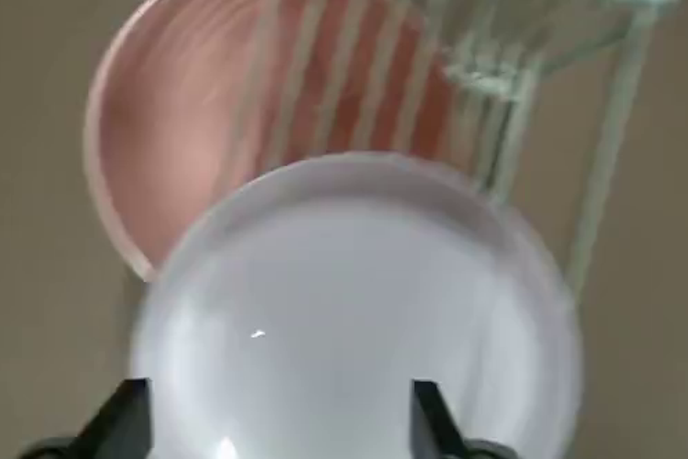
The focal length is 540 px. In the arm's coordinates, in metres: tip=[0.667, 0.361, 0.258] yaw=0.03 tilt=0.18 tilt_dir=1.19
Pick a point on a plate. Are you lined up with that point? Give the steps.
Plate: pixel (352, 340)
Spot straight below the gripper: (283, 344)
Offset right in the image ≈ 0.031 m
Offset up in the image ≈ 0.001 m
Image right, in the arm's axes = (cos(yaw), sin(yaw)) = (cos(0.03), sin(0.03)) = (1.000, 0.030)
Image up, in the arm's axes = (-sin(yaw), cos(yaw)) = (-0.030, 1.000)
Move = offset right · image right + offset up · image up = 0.031 · (1.000, 0.030) + 0.001 · (-0.030, 1.000) = (0.031, 0.002) m
Goal = tip + move = (0.667, 0.361) + (0.031, 0.002) = (0.698, 0.363) m
Length of the move = √(0.031² + 0.002²) = 0.031 m
Lined up (within 0.02 m)? 0.031 ≥ 0.02, so no
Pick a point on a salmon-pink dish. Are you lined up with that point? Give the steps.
Salmon-pink dish: pixel (214, 93)
Spot straight below the gripper: (283, 344)
Offset right in the image ≈ -0.045 m
Offset up in the image ≈ 0.144 m
Image right, in the arm's axes = (cos(yaw), sin(yaw)) = (cos(0.03), sin(0.03)) = (1.000, 0.030)
Image up, in the arm's axes = (-sin(yaw), cos(yaw)) = (-0.030, 1.000)
Move = offset right · image right + offset up · image up = -0.045 · (1.000, 0.030) + 0.144 · (-0.030, 1.000) = (-0.049, 0.143) m
Goal = tip + move = (0.667, 0.361) + (-0.049, 0.143) = (0.618, 0.504) m
Length of the move = √((-0.049)² + 0.143²) = 0.151 m
Lined up (within 0.02 m)? 0.151 ≥ 0.02, so no
